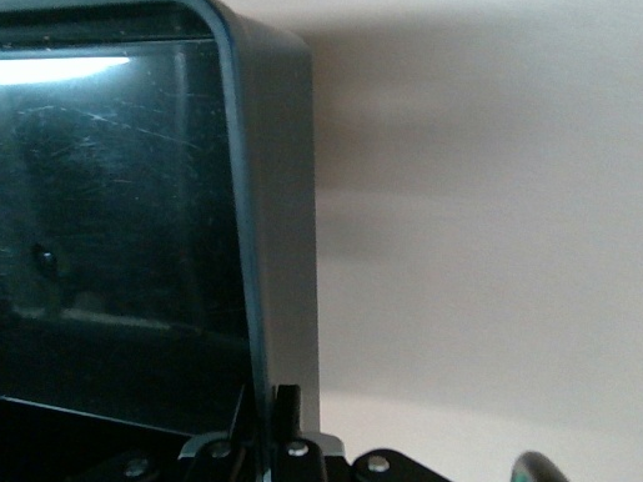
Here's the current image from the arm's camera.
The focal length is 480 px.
[request] How far does the camera sit from the point at [601, 276]? I need it in inches. Answer in a sentence.
[reply] Looking through the camera, the point at [601, 276] is about 11.3 inches away.
[request] Who's farther from the camera here, the point at [140, 363] or the box wall at [276, 306]? Answer in a sentence.
[reply] Depth comparison of the point at [140, 363] and the box wall at [276, 306]: the farther is the point at [140, 363].
[request] please estimate depth for the point at [30, 86]
I need it in inches. Answer in a sentence.
[reply] Looking through the camera, the point at [30, 86] is about 8.6 inches away.
[request] Depth estimate for the point at [587, 324], please. I need it in inches. Answer in a sentence.
[reply] In this image, the depth of the point at [587, 324] is roughly 11.8 inches.
